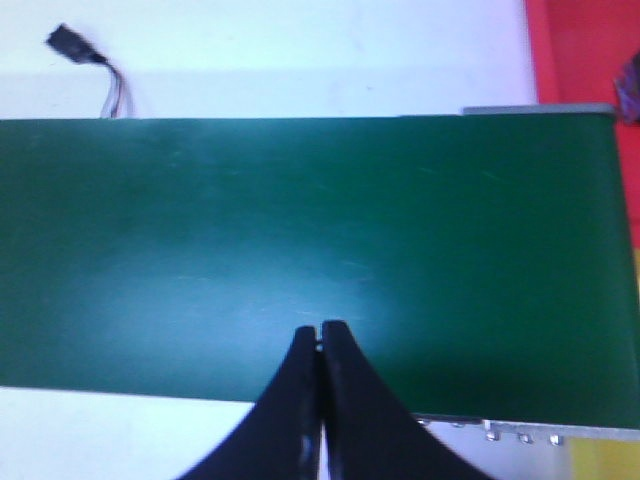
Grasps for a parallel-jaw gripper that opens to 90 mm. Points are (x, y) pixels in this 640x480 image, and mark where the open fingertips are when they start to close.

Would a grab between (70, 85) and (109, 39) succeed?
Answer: No

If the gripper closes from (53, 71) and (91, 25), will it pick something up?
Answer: Yes

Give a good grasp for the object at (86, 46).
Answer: [[47, 84], [104, 18]]

